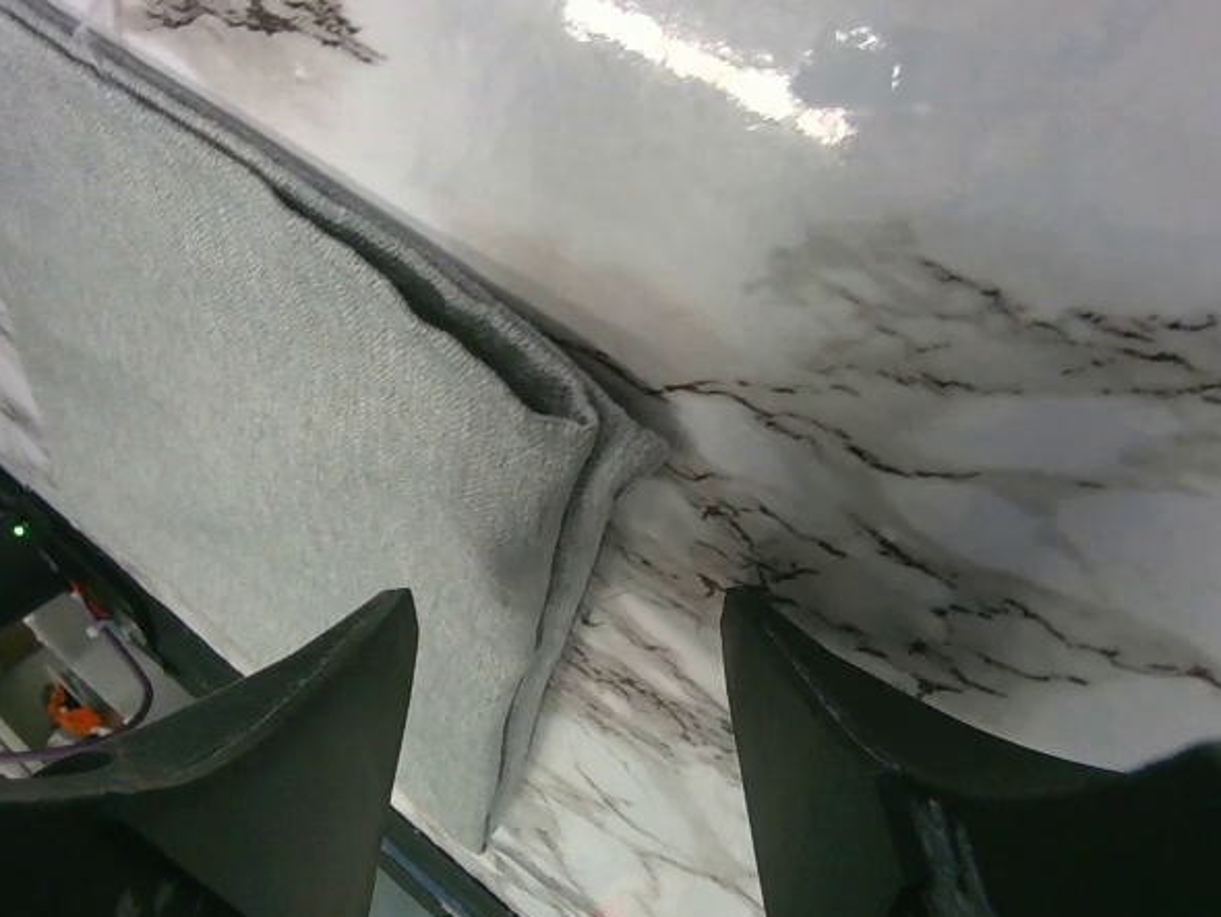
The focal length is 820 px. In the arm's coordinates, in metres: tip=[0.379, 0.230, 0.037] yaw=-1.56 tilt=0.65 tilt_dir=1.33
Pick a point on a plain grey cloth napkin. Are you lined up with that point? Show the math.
Plain grey cloth napkin: pixel (301, 423)
Where the gripper would land if lowered vertically: (629, 544)
Offset right in the image ≈ -0.096 m
Offset up in the image ≈ -0.007 m, ignoring height (the point only appears above the landing spot because of the viewpoint)
Image right, in the arm's axes = (cos(yaw), sin(yaw)) = (cos(-1.56), sin(-1.56)) = (0.011, -1.000)
Image up, in the arm's axes = (-sin(yaw), cos(yaw)) = (1.000, 0.011)
Move = offset right × image right + offset up × image up = -0.096 × (0.011, -1.000) + (-0.007) × (1.000, 0.011) = (-0.008, 0.096) m
Goal = tip + move = (0.379, 0.230) + (-0.008, 0.096) = (0.371, 0.326) m
Distance to move = √((-0.008)² + 0.096²) = 0.096 m
Lined up (within 0.02 m)? 0.096 ≥ 0.02, so no
